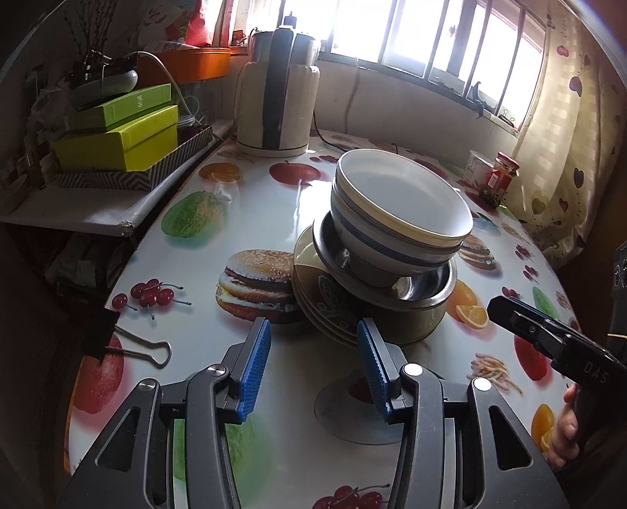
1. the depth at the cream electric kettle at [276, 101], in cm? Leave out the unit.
28.1
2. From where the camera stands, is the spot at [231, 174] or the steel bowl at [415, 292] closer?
steel bowl at [415, 292]
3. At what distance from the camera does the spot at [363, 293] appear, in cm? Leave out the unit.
15.0
